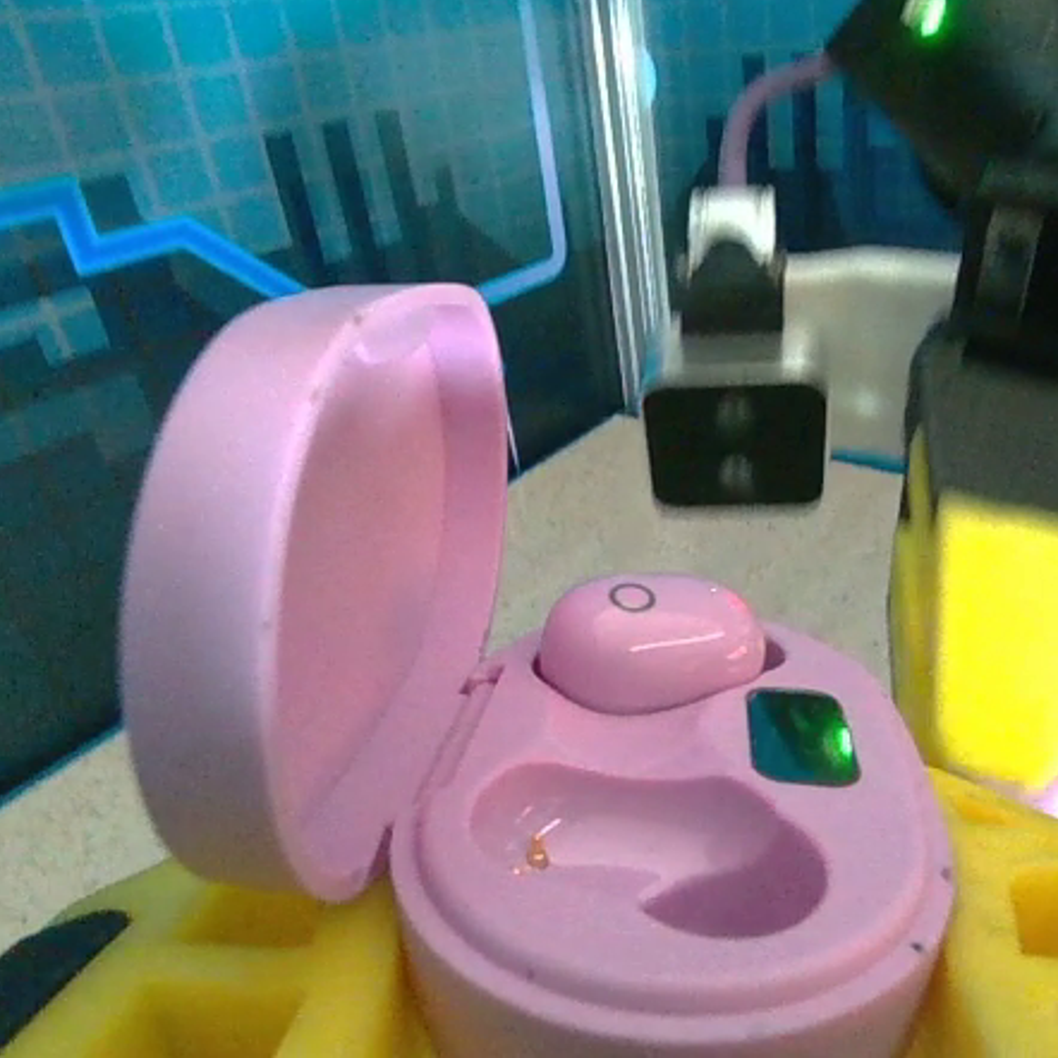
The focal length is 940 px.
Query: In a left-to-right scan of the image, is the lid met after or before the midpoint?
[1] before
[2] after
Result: 1
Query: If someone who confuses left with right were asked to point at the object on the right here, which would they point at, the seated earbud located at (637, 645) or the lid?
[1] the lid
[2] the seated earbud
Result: 1
